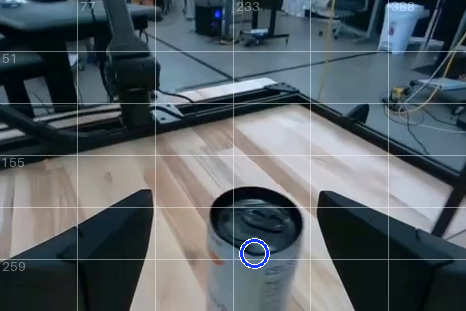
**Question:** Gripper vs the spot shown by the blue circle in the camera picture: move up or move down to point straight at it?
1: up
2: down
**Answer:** 2: down

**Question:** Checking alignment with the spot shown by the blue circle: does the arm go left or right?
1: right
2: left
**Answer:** 1: right

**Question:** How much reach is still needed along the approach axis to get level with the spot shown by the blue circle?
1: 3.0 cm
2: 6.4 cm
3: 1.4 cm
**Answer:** 1: 3.0 cm

